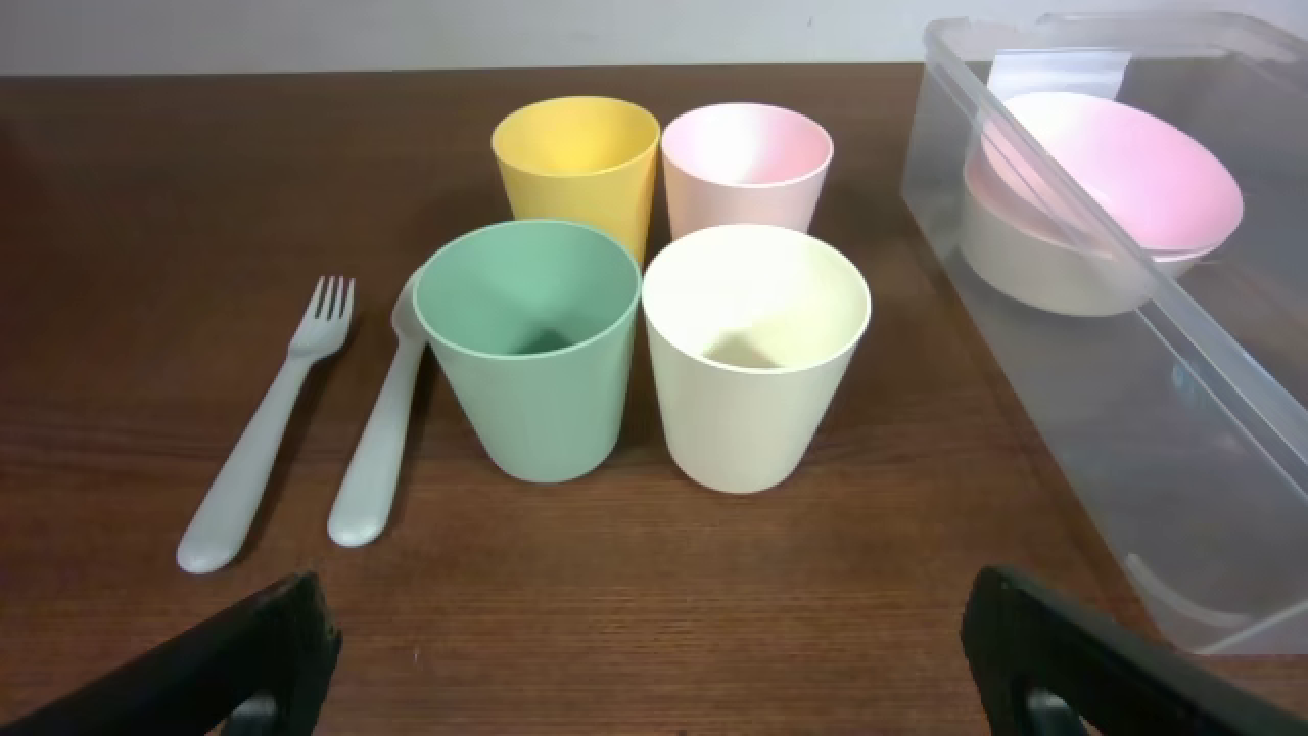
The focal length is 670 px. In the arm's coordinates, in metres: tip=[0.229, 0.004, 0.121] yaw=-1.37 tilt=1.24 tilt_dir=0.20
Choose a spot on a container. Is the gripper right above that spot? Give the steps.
Container: at (1159, 387)
Where the gripper would land: below the picture
Error right in the picture ≈ 0.162 m
Error up in the picture ≈ 0.102 m
Picture right, in the arm's axes = (cos(yaw), sin(yaw)) = (cos(-1.37), sin(-1.37)) = (0.199, -0.980)
Picture up, in the arm's axes = (-sin(yaw), cos(yaw)) = (0.980, 0.199)
Move = error right · picture right + error up · picture up = 0.162 · (0.199, -0.980) + 0.102 · (0.980, 0.199) = (0.132, -0.138) m
Goal = tip + move = (0.229, 0.004) + (0.132, -0.138) = (0.361, -0.134) m
Length of the move = √(0.132² + (-0.138)²) = 0.191 m
Lined up (within 0.02 m)? 0.191 ≥ 0.02, so no
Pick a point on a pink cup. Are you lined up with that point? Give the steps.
Pink cup: at (746, 152)
Where the gripper would land: below the picture
Error right in the picture ≈ 0.045 m
Error up in the picture ≈ 0.268 m
Picture right, in the arm's axes = (cos(yaw), sin(yaw)) = (cos(-1.37), sin(-1.37)) = (0.199, -0.980)
Picture up, in the arm's axes = (-sin(yaw), cos(yaw)) = (0.980, 0.199)
Move = error right · picture right + error up · picture up = 0.045 · (0.199, -0.980) + 0.268 · (0.980, 0.199) = (0.272, 0.009) m
Goal = tip + move = (0.229, 0.004) + (0.272, 0.009) = (0.501, 0.013) m
Length of the move = √(0.272² + 0.009²) = 0.272 m
Lined up (within 0.02 m)? 0.272 ≥ 0.02, so no
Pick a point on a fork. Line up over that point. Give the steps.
Fork: at (219, 524)
Where the gripper would land: below the picture
Error right in the picture ≈ -0.165 m
Error up in the picture ≈ 0.092 m
Picture right, in the arm's axes = (cos(yaw), sin(yaw)) = (cos(-1.37), sin(-1.37)) = (0.199, -0.980)
Picture up, in the arm's axes = (-sin(yaw), cos(yaw)) = (0.980, 0.199)
Move = error right · picture right + error up · picture up = -0.165 · (0.199, -0.980) + 0.092 · (0.980, 0.199) = (0.057, 0.180) m
Goal = tip + move = (0.229, 0.004) + (0.057, 0.180) = (0.286, 0.184) m
Length of the move = √(0.057² + 0.180²) = 0.189 m
Lined up before the move (within 0.02 m)? 0.189 ≥ 0.02, so no
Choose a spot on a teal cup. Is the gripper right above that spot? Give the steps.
Teal cup: at (528, 287)
Where the gripper would land: below the picture
Error right in the picture ≈ -0.052 m
Error up in the picture ≈ 0.172 m
Picture right, in the arm's axes = (cos(yaw), sin(yaw)) = (cos(-1.37), sin(-1.37)) = (0.199, -0.980)
Picture up, in the arm's axes = (-sin(yaw), cos(yaw)) = (0.980, 0.199)
Move = error right · picture right + error up · picture up = -0.052 · (0.199, -0.980) + 0.172 · (0.980, 0.199) = (0.158, 0.085) m
Goal = tip + move = (0.229, 0.004) + (0.158, 0.085) = (0.387, 0.089) m
Length of the move = √(0.158² + 0.085²) = 0.179 m
Lined up (within 0.02 m)? 0.179 ≥ 0.02, so no
